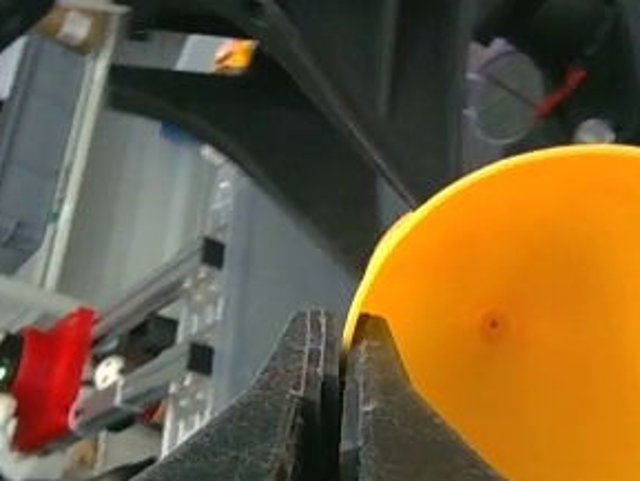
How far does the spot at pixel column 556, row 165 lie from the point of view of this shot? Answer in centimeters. 15.1
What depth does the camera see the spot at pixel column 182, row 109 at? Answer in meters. 0.313
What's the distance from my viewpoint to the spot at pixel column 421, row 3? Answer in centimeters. 25.5
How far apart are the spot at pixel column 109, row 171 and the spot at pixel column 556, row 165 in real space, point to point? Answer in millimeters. 2502
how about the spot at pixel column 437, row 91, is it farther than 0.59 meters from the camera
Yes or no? No
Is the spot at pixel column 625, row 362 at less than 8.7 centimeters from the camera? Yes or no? No
